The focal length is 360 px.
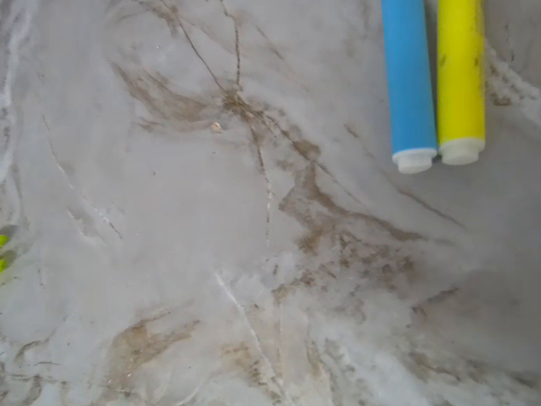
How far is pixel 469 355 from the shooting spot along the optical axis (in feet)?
0.410

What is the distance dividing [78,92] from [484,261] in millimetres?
231

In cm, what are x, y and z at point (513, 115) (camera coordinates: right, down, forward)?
(8.8, -2.9, 13.3)

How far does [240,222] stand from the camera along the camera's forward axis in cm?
17.0

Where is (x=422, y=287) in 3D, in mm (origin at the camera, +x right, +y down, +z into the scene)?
(58, 30, 135)

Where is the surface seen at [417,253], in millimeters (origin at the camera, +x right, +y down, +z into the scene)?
(57, 19, 138)

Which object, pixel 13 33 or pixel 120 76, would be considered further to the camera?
pixel 13 33

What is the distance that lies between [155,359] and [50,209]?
112mm

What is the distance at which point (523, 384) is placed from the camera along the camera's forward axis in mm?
117

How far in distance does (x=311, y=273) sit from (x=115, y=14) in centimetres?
18.3

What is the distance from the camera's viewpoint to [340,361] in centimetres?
14.2

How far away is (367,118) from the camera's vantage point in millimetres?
154

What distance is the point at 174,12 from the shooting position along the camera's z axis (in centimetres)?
20.4

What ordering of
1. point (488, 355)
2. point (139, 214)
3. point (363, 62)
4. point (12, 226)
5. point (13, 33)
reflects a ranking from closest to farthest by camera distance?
point (488, 355), point (363, 62), point (139, 214), point (12, 226), point (13, 33)

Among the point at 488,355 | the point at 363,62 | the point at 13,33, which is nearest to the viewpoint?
the point at 488,355

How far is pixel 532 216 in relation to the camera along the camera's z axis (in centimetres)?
12.5

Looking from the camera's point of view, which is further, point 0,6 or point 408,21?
point 0,6

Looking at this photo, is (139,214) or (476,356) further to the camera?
(139,214)

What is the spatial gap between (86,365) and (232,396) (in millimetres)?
92

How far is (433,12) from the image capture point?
150mm

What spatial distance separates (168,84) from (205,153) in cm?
4.5

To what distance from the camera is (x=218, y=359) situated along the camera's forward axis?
0.537 ft

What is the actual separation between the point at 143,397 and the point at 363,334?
0.384 feet
